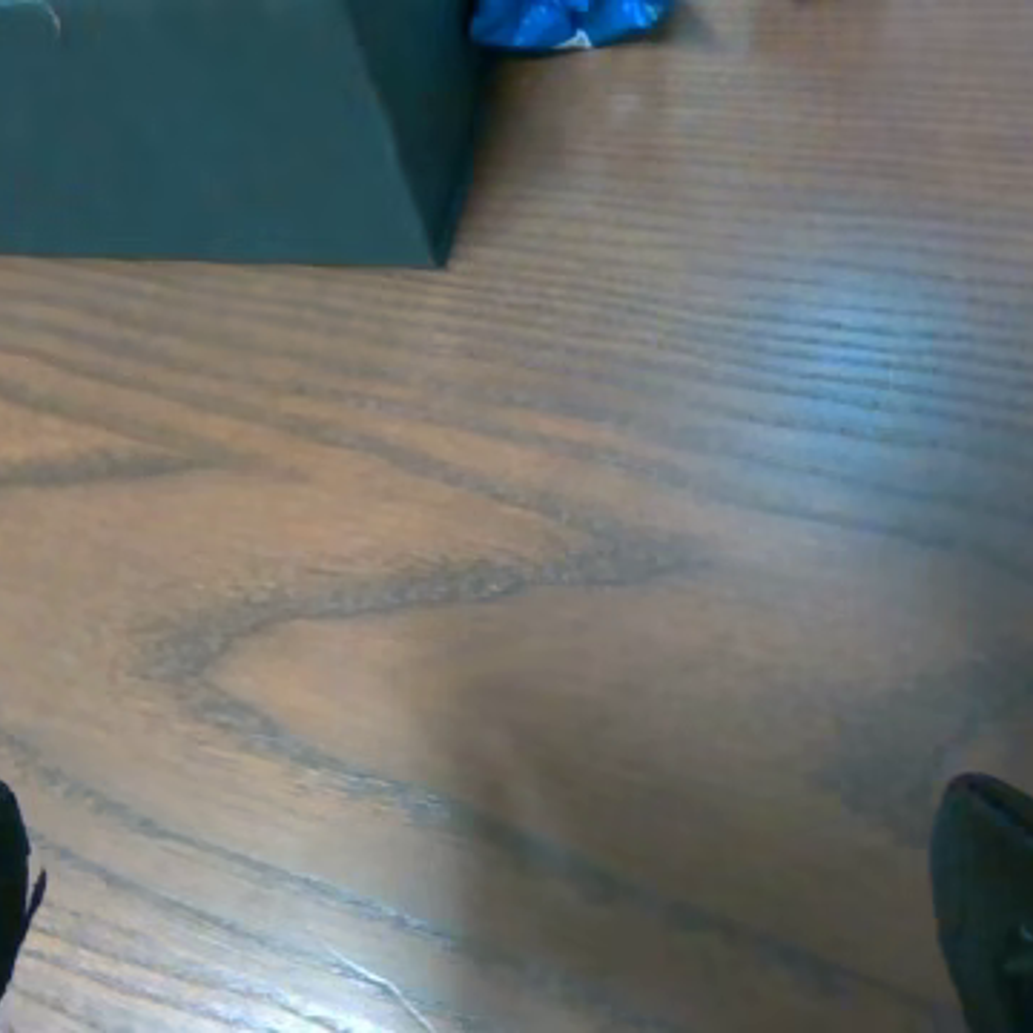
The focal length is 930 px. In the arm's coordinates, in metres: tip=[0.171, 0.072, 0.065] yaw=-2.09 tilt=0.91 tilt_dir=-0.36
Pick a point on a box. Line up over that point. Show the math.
Box: pixel (228, 130)
Where the gripper would land: (552, 907)
Gap right in the image ≈ -0.057 m
Gap up in the image ≈ 0.147 m
Image right, in the arm's axes = (cos(yaw), sin(yaw)) = (cos(-2.09), sin(-2.09)) = (-0.496, -0.868)
Image up, in the arm's axes = (-sin(yaw), cos(yaw)) = (0.868, -0.496)
Move = gap right × image right + gap up × image up = -0.057 × (-0.496, -0.868) + 0.147 × (0.868, -0.496) = (0.156, -0.023) m
New position = tip + move = (0.171, 0.072) + (0.156, -0.023) = (0.327, 0.049) m
Length of the move = √(0.156² + (-0.023)²) = 0.158 m
Lined up already (within 0.02 m)? 0.158 ≥ 0.02, so no
